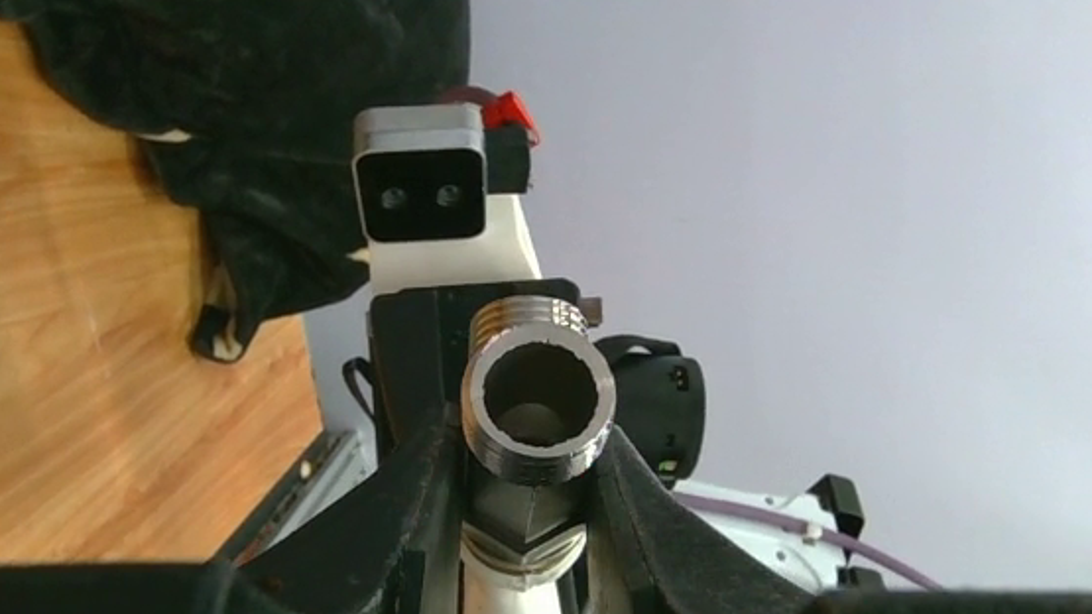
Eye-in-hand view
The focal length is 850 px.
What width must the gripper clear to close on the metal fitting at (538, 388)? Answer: About 0.9 in across.
